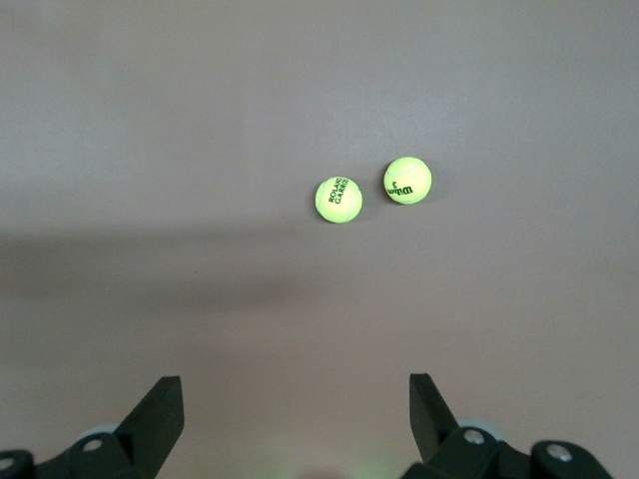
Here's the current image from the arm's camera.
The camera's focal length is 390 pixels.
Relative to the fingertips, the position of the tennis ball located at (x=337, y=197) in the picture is higher.
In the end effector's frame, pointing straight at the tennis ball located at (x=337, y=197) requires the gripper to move up.
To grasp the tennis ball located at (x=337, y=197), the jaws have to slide right.
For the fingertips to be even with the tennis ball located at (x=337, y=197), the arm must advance 39.1 cm.
